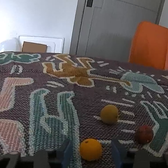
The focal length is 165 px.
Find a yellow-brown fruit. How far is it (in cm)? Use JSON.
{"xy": [109, 114], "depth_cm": 22.0}
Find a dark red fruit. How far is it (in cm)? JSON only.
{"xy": [144, 134], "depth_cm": 20.2}
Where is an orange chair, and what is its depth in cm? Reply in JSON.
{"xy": [165, 55], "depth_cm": 77.2}
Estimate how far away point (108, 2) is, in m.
1.384
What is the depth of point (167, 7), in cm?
137.1
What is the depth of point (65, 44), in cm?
157.0
